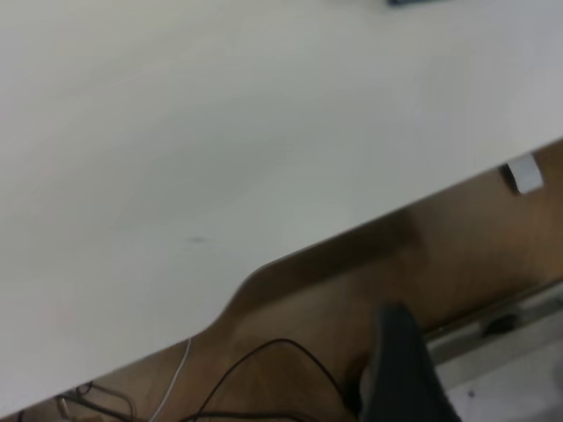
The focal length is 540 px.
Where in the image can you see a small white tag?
[525,173]

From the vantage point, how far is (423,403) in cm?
8.5
